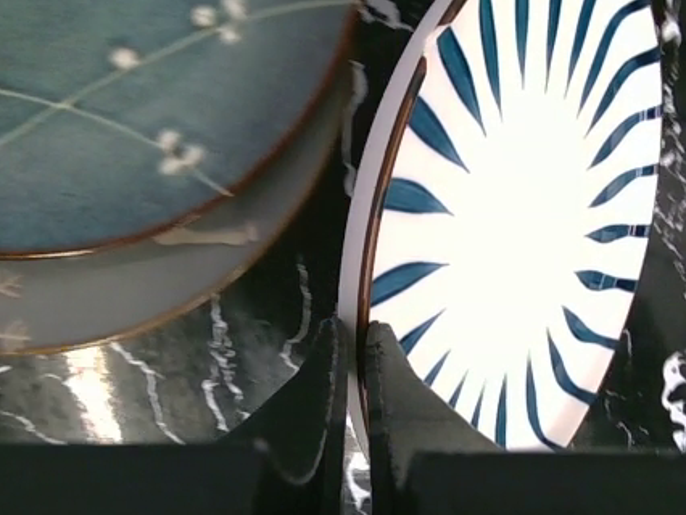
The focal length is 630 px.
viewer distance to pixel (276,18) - 8 inches.
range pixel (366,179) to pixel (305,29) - 3 inches.
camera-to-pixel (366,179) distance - 6 inches.
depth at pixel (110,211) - 8 inches.
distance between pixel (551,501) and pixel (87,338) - 8 inches.
